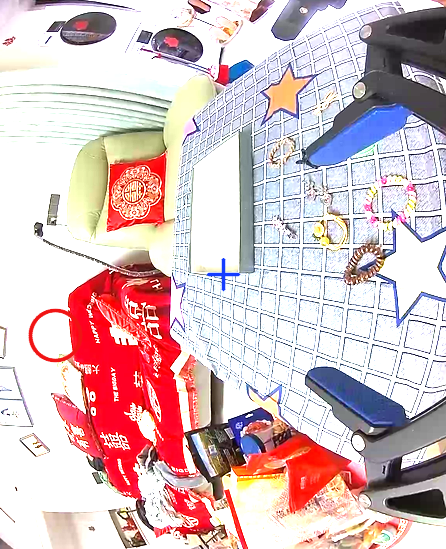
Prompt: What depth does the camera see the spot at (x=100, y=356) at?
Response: 153.1 cm

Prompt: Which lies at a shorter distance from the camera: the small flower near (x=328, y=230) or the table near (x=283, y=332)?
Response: the small flower

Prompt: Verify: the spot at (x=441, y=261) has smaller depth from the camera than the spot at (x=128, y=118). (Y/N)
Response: Y

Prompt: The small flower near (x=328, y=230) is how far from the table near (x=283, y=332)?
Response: 17.3 cm

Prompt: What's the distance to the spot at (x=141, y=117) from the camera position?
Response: 122.2 cm

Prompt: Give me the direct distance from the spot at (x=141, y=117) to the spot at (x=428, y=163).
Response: 155.1 cm

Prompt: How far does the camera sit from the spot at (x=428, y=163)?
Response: 17.0 cm

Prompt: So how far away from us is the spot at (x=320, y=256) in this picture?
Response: 31.1 cm

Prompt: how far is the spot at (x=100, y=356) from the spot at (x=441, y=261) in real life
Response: 187.1 cm

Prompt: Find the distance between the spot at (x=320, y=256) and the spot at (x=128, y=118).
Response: 150.6 cm

